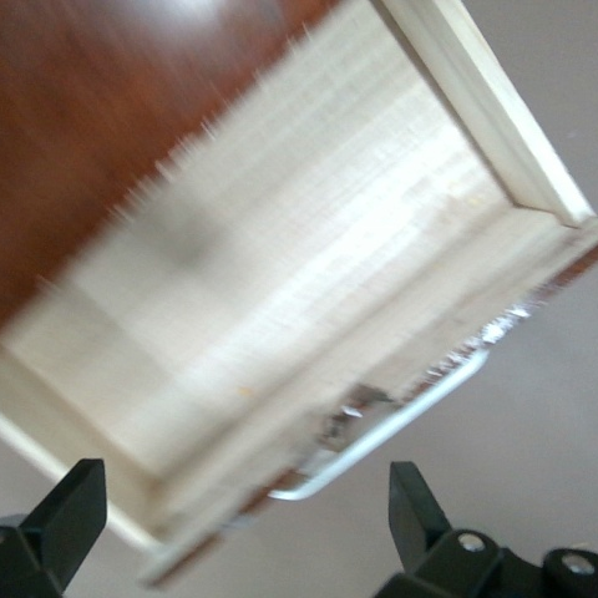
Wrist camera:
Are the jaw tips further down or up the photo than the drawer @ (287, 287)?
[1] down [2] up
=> 1
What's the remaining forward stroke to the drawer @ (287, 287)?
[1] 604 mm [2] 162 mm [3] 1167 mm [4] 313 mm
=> 2
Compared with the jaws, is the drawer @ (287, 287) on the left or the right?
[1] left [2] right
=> 2
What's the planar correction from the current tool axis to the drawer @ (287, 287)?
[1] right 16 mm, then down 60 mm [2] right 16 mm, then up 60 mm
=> 2
